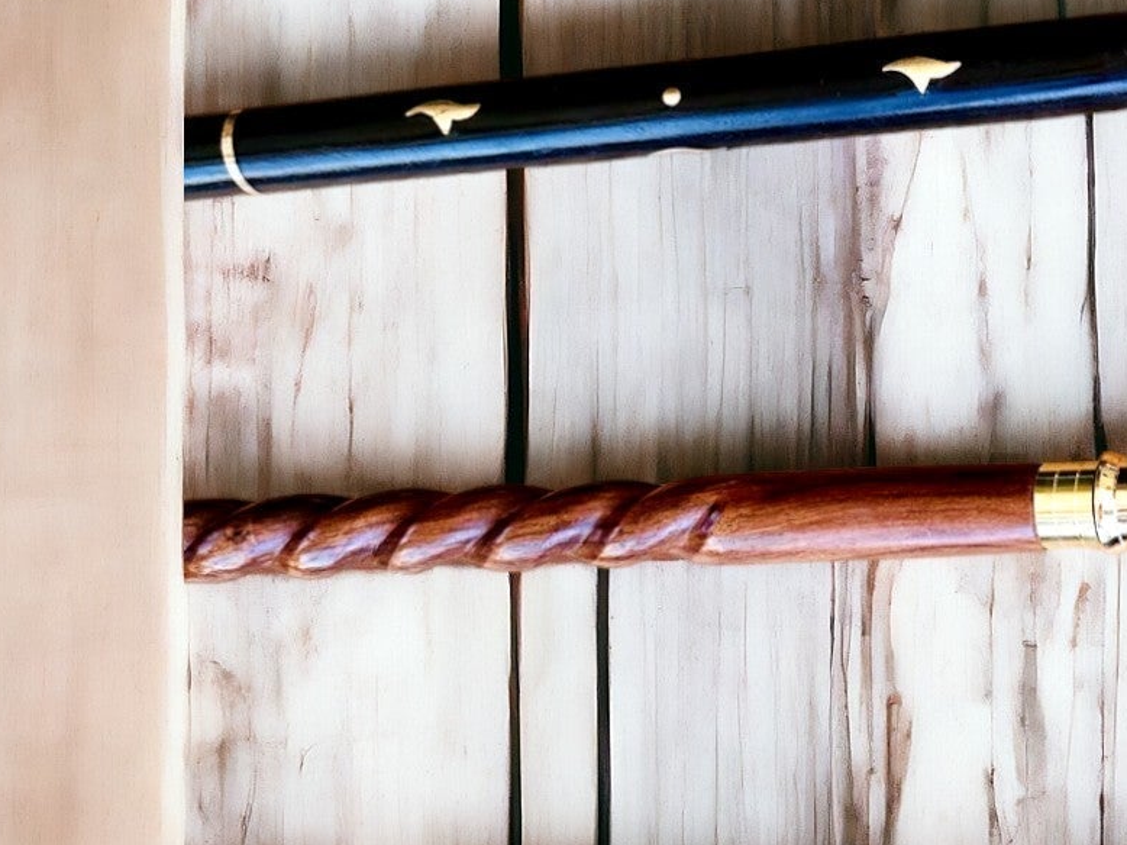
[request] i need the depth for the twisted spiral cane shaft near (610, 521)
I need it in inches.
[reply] 35.5 inches.
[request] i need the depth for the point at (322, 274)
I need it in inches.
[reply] 39.2 inches.
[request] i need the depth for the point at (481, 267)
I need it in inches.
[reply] 38.5 inches.
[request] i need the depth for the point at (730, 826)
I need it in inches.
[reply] 37.1 inches.
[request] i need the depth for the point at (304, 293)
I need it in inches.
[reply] 39.2 inches.
